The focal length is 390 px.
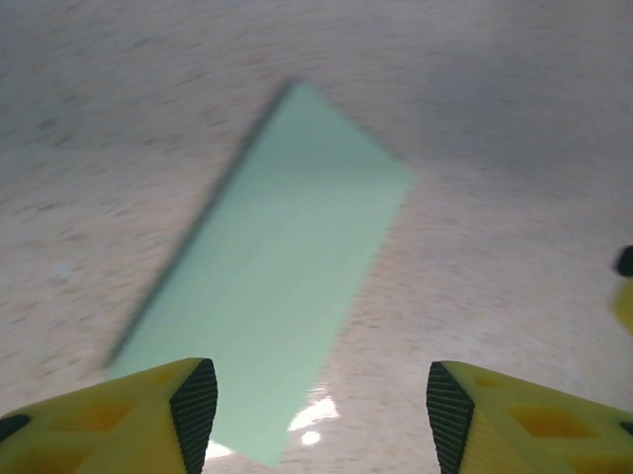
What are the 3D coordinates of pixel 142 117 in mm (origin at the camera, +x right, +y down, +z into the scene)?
(-89, -61, 196)

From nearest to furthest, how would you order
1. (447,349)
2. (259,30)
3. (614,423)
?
(614,423)
(259,30)
(447,349)

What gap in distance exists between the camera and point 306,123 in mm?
239

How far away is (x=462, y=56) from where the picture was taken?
0.996 feet

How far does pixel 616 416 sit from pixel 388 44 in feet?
0.87

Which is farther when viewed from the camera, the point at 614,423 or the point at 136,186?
the point at 136,186

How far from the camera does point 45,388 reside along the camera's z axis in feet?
0.57

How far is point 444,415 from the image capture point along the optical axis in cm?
8.3

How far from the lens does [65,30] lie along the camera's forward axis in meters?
0.18

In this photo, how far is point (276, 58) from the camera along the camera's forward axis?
230 mm

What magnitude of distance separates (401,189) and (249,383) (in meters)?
0.16

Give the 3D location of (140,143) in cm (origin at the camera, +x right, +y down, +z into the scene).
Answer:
(-9.0, -4.7, 19.5)

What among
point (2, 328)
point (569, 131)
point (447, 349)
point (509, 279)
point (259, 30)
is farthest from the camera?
point (569, 131)

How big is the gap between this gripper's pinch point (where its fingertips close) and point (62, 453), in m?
0.05

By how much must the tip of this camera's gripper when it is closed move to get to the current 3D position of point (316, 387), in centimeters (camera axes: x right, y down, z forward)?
(-0.2, 6.0, 14.6)

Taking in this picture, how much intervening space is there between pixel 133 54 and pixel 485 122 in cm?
26.2

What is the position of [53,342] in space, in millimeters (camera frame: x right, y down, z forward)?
(-122, 49, 177)

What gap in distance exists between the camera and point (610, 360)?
15.70 inches

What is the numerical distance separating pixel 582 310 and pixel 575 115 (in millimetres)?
194

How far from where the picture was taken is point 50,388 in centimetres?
17.6

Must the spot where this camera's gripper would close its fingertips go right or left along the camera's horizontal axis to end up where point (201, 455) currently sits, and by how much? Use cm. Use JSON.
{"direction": "left", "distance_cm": 2.8}

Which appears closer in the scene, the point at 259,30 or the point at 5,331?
the point at 5,331

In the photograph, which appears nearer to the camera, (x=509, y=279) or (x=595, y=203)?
(x=509, y=279)

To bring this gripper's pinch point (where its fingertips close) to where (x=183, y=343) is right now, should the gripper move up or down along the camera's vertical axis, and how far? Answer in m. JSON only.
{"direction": "down", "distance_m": 0.022}

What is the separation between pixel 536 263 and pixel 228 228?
27.9 cm

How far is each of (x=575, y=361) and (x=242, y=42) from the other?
1.324ft

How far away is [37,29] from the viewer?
0.576ft
